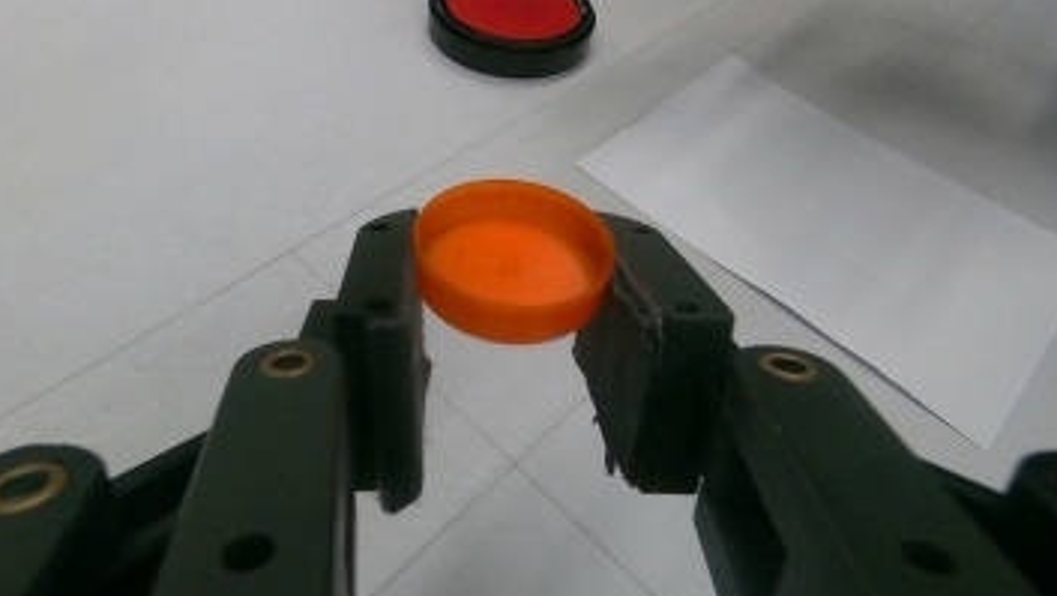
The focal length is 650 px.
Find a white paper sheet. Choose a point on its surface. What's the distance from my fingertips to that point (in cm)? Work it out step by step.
Where the fingertips would meet: pixel (487, 301), depth ≈ 10.8 cm
White paper sheet: pixel (923, 277), depth ≈ 21.2 cm
Ahead = object depth - fingertip depth = 21.2 - 10.8 = 10.4 cm
Right of the fingertips ≈ 14.9 cm
Down from the fingertips ≈ -1.3 cm
Total distance = sqrt(ahead^2 + right^2 + down^2) = sqrt(10.4^2 + 14.9^2 + (-1.3)^2) = 18.2 cm
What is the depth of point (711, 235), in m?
0.215
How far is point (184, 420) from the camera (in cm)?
16.1
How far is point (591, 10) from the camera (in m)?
0.269
